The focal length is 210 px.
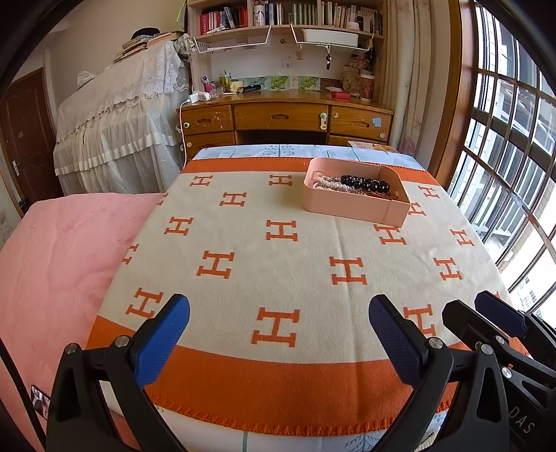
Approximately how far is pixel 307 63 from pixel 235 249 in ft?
4.951

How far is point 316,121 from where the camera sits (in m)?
0.971

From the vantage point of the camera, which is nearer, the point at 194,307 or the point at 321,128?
the point at 194,307

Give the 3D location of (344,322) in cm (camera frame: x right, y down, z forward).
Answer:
(7.6, 9.6, 21.6)

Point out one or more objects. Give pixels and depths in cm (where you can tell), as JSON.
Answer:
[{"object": "pink cover", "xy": [62, 250]}, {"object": "barred window", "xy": [514, 156]}, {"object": "black bead bracelet", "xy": [365, 184]}, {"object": "pink tray", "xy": [351, 205], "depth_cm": 32.2}, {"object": "pearl strand", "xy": [330, 184]}, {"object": "wooden desk", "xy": [285, 118], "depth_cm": 98.1}]

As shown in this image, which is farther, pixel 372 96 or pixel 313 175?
pixel 372 96

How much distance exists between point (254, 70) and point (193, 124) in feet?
2.197

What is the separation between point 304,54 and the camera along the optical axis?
108.4 cm

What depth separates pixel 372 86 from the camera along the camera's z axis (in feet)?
3.049

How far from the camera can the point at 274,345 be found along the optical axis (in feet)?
0.663

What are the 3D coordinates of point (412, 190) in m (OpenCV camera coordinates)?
(0.308, -0.103, 0.406)

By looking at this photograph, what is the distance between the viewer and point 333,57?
1.061 meters

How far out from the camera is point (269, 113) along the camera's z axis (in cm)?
97.3

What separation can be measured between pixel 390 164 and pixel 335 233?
34.6 centimetres

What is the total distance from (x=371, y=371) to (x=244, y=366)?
130 mm

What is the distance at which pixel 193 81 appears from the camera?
1.058m

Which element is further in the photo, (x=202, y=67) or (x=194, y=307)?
(x=202, y=67)

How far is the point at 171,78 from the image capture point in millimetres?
926
